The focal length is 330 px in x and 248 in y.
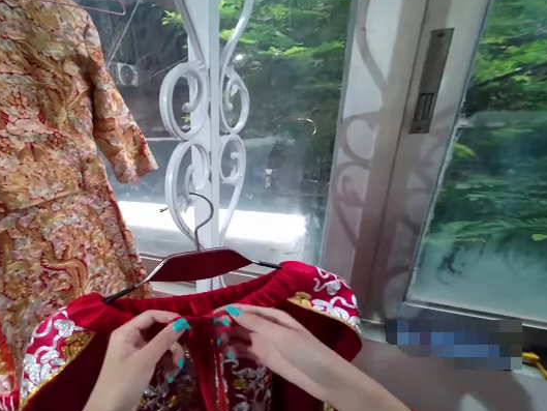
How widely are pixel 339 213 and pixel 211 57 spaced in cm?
46.6

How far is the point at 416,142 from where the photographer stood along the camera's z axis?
63.9cm

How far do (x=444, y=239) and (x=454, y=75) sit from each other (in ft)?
6.486

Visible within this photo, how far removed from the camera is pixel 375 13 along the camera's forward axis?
1.828ft

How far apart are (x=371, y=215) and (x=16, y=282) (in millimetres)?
642

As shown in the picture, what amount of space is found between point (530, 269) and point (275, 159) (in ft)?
1.595

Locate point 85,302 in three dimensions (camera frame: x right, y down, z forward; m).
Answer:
(-0.194, 0.139, 0.310)

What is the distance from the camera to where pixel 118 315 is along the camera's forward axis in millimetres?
326

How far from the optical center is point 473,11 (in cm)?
54.3

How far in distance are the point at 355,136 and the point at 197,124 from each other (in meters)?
0.370

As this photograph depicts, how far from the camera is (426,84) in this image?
0.592 metres

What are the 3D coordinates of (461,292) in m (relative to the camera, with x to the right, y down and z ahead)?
(0.327, 0.216, 0.775)

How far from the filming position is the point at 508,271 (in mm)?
737

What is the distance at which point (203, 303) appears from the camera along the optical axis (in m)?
0.399

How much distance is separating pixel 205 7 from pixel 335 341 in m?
0.528

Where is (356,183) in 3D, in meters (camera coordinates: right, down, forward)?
(0.136, -0.052, 0.680)

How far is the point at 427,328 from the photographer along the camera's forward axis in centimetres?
73.6

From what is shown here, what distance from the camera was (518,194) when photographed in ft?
8.441
